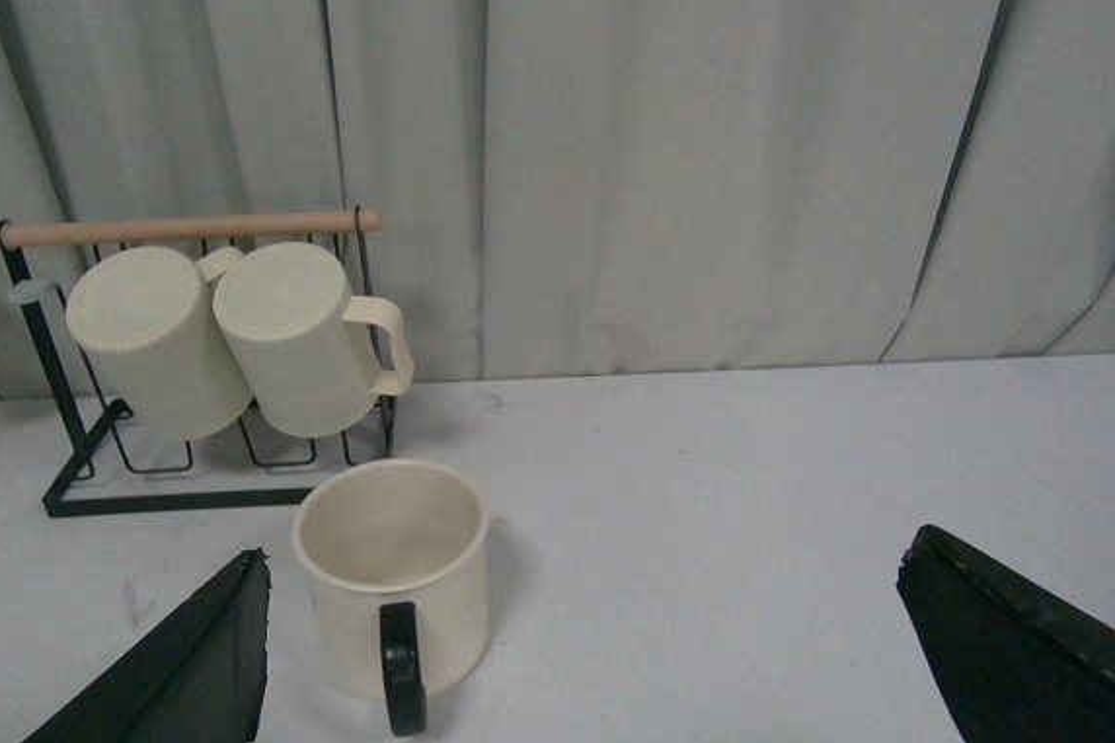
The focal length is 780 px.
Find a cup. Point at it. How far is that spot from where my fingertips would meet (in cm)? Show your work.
Where the fingertips would meet: pixel (553, 554), depth: about 10.0 cm
Cup: pixel (388, 537), depth: about 44.0 cm
Ahead = object depth - fingertip depth = 44.0 - 10.0 = 34.0 cm
Right of the fingertips: about -6.7 cm
Down from the fingertips: about 6.7 cm
Total distance = sqrt(ahead^2 + right^2 + down^2) = sqrt(34.0^2 + (-6.7)^2 + 6.7^2) = 35.3 cm
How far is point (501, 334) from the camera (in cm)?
61.5
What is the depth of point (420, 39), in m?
0.474
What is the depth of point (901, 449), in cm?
55.5
